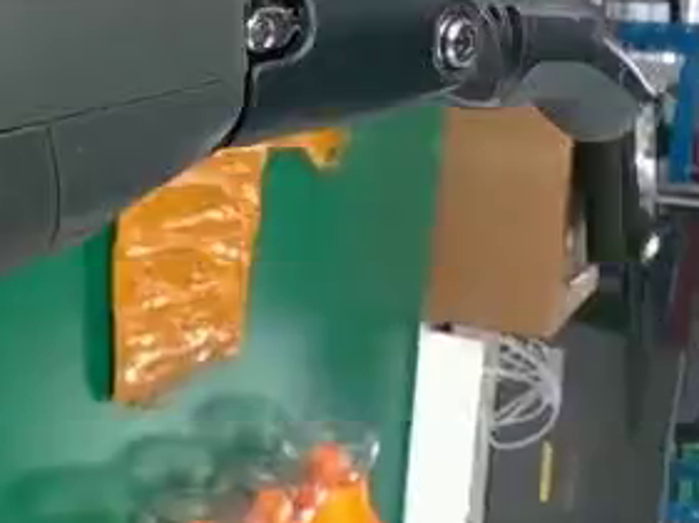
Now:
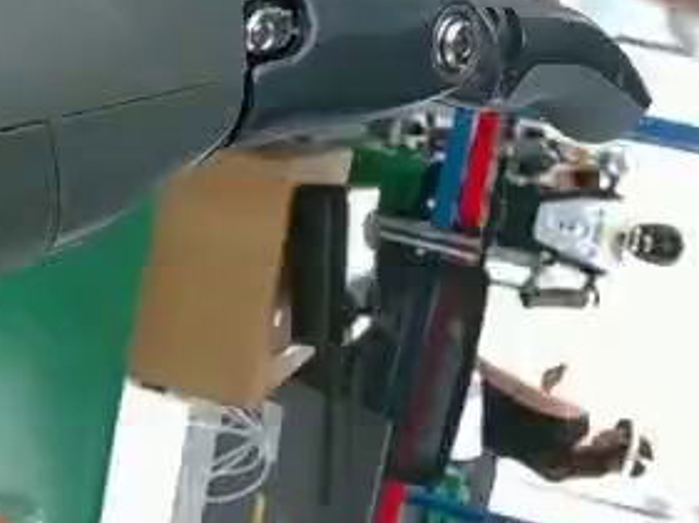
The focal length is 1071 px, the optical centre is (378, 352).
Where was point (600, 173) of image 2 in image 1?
out of view
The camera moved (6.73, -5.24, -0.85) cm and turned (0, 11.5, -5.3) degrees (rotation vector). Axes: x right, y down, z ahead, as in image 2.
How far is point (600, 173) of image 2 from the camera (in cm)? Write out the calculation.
In image 1: out of view, so can't triangulate
Estimated depth ≈ 398.5 cm
